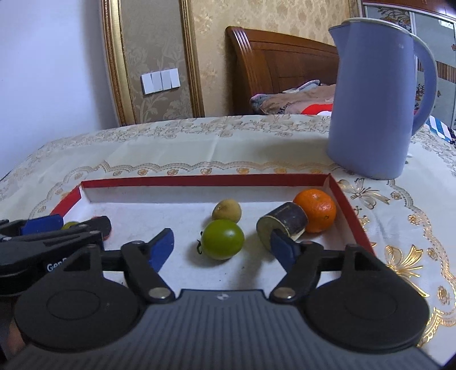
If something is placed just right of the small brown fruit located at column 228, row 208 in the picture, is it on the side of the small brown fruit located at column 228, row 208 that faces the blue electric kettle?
yes
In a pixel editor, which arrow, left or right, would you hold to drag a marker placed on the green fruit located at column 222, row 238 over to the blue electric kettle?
right
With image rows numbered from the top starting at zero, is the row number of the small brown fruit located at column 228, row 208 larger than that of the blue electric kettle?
yes
